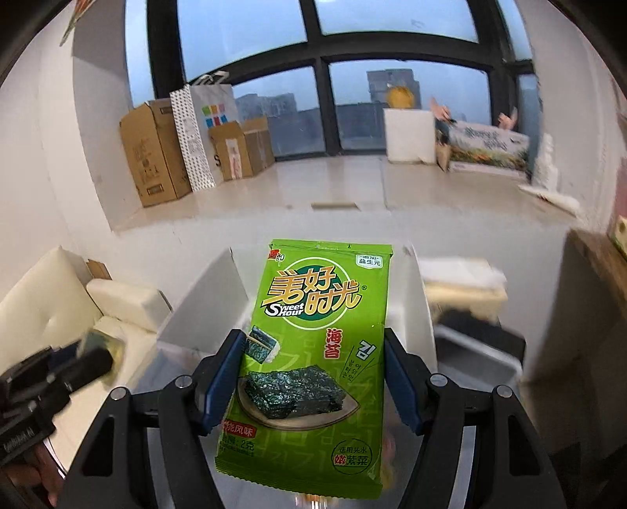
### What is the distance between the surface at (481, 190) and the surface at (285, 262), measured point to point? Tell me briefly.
Roughly 544 mm.

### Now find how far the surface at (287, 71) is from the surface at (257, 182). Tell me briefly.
approx 537 mm

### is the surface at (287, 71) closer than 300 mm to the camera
no

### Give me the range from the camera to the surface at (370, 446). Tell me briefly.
Looks like 78 mm.

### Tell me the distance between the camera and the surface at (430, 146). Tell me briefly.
Maybe 608 mm.

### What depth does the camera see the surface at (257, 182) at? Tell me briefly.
Close to 691 mm.

